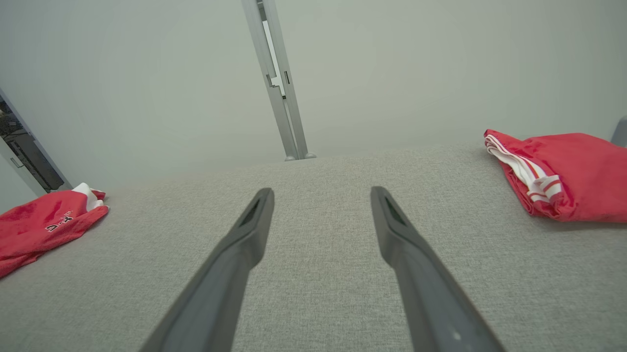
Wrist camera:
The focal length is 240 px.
camera depth of the surface at (497, 180) = 30.2 centimeters
distance camera to the surface at (350, 109) = 72.1 centimeters
the folded garment at (567, 171)-to-surface at (364, 149) depth gap = 52.2 centimeters
point-to-point distance the folded garment at (567, 171)–the surface at (192, 120) = 89.0 centimeters
the surface at (45, 89) camera depth = 80.2 centimeters
